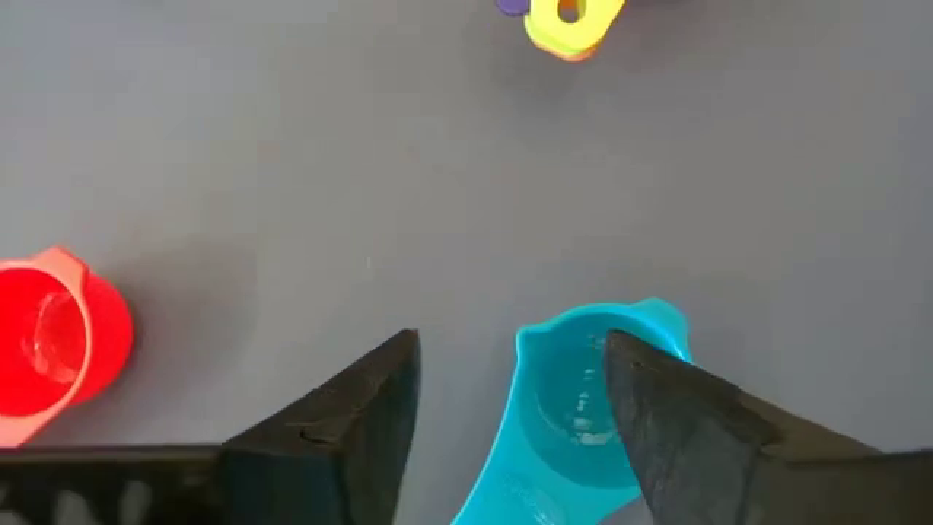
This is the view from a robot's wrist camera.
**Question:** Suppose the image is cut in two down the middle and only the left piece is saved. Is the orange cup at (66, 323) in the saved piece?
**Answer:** Yes.

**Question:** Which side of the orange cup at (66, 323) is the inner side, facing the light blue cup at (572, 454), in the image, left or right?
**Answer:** Right.

